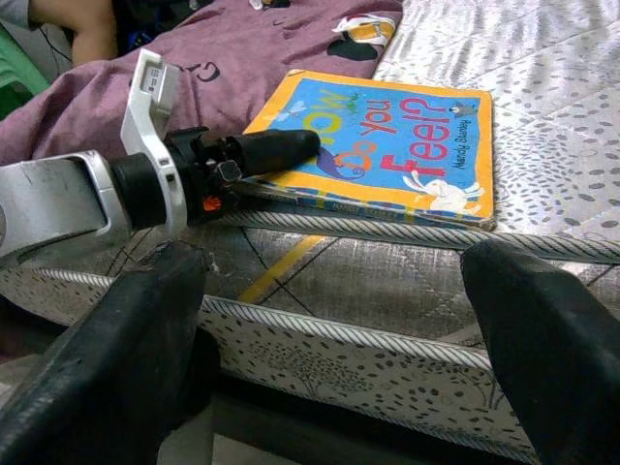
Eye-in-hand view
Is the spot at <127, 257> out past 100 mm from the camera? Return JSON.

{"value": true}

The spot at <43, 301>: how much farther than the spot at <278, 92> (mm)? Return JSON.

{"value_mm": 125}

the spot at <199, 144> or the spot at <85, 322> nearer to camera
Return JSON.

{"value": "spot at <85, 322>"}

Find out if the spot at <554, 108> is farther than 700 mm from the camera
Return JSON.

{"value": false}

